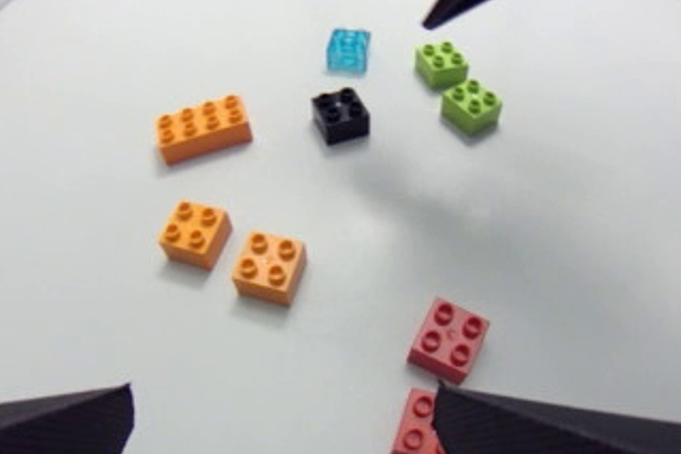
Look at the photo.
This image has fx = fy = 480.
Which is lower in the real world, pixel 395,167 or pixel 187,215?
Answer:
Pixel 395,167.
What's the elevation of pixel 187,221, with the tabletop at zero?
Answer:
0.7 inches.
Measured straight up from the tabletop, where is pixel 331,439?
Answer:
0.0 inches.
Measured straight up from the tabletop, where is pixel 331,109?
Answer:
0.8 inches.
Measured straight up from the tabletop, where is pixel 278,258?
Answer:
0.7 inches.
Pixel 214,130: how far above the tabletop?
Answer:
0.7 inches.
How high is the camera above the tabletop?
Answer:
9.4 inches.
